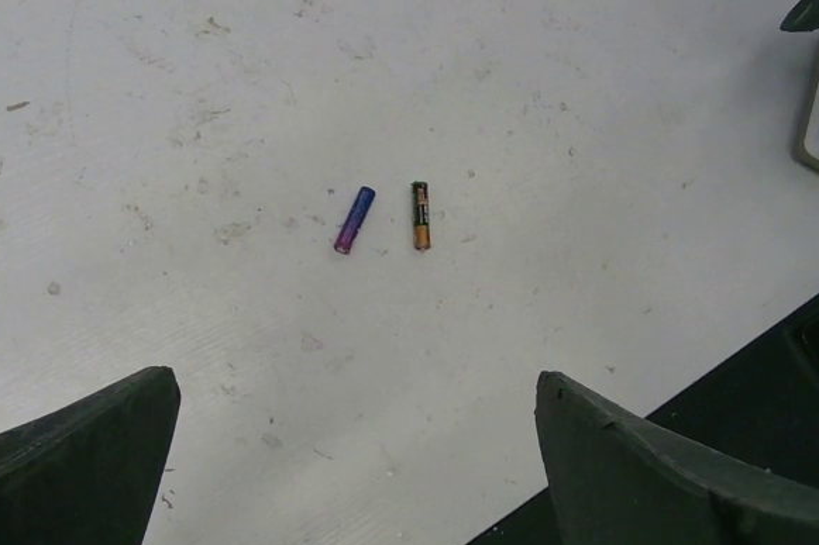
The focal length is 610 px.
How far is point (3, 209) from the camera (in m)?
0.333
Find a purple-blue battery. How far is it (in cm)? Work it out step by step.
Location: (364, 197)
Edge pixels: (339, 253), (369, 187)
Span in the image = sqrt((369 - 339)**2 + (253 - 187)**2) = 72 px
Real span ~ 4.5 cm
Depth = focal length * real span / span in the image = 610 * 4.5 / 72 = 38.1 cm
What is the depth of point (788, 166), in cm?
45.8
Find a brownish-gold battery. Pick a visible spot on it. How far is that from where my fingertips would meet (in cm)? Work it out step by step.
Where the fingertips would meet: pixel (354, 381), depth ~ 14.9 cm
Brownish-gold battery: pixel (422, 241), depth ~ 37.6 cm
Forward = object depth - fingertip depth = 37.6 - 14.9 = 22.7 cm
Right of the fingertips ~ 3.4 cm
Down from the fingertips ~ -6.0 cm
Distance = sqrt(forward**2 + right**2 + down**2) = sqrt(22.7**2 + 3.4**2 + (-6.0)**2) = 23.7 cm
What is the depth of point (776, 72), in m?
0.472
